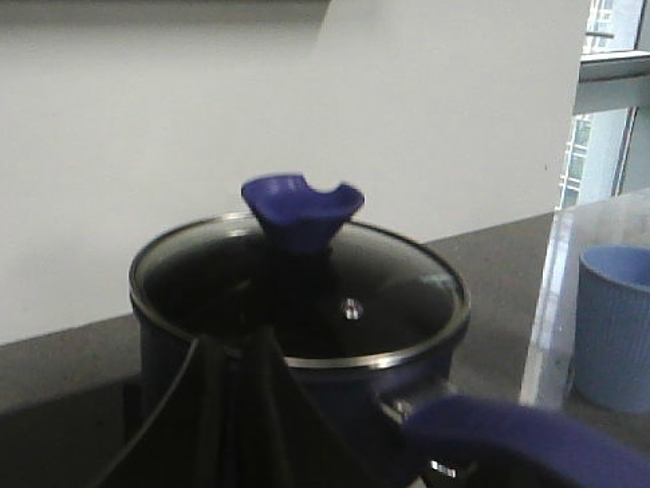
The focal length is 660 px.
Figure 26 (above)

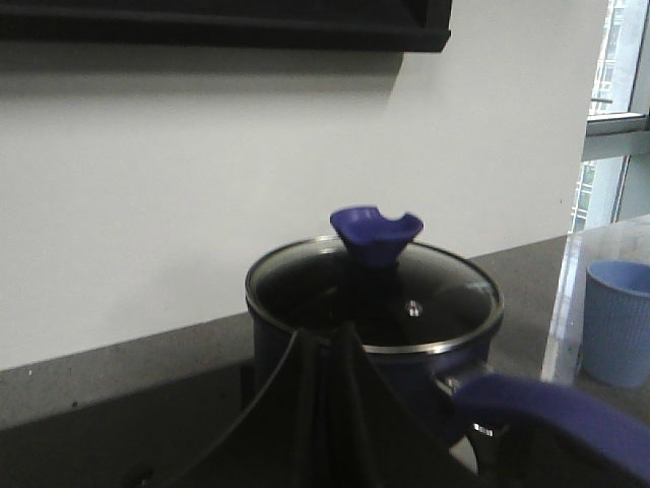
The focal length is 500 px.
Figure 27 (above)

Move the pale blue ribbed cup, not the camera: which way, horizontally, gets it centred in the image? left
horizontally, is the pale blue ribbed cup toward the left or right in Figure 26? right
